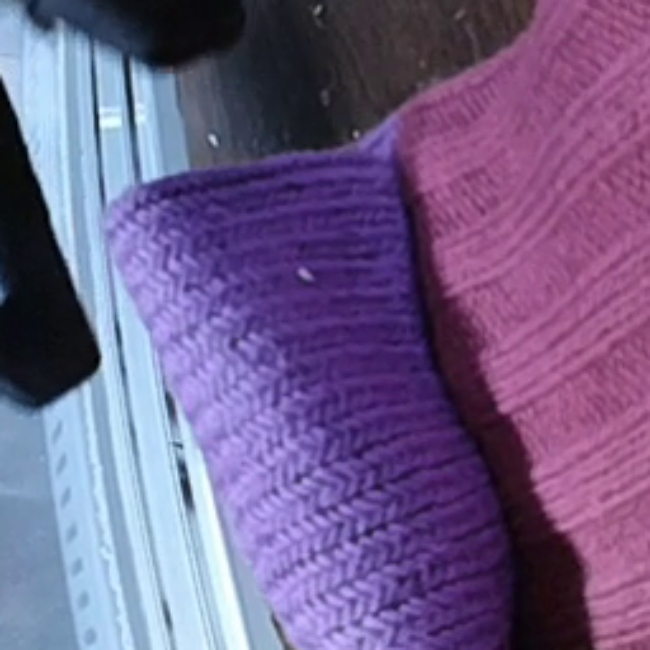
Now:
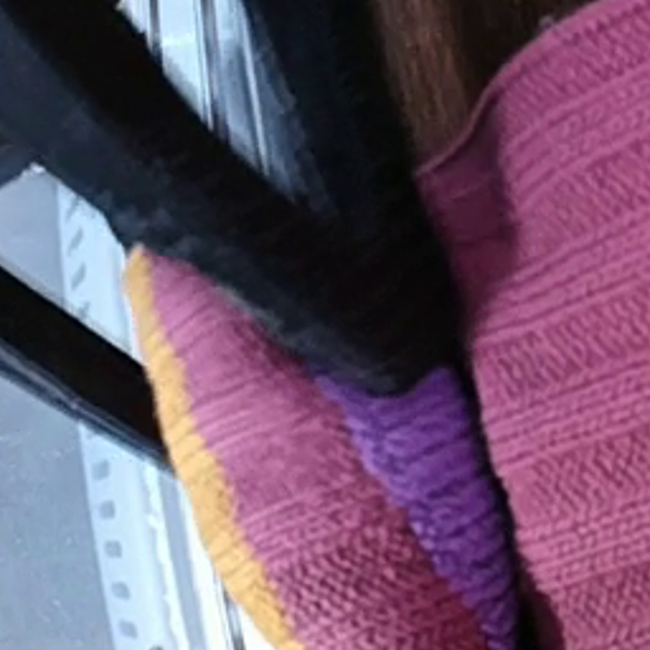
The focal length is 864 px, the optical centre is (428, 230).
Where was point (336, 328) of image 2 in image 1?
moved
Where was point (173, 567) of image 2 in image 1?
[123, 594]
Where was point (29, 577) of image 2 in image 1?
out of view
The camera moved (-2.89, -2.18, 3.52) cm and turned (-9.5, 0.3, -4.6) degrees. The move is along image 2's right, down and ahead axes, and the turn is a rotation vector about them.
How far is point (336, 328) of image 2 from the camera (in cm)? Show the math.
Same point in image 1: it moved, so can't triangulate
Depth ≈ 7.8 cm
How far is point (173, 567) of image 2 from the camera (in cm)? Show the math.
Same point in image 1: (123, 594)
Lens distortion: too large to triangulate
Depth ≈ 17.6 cm
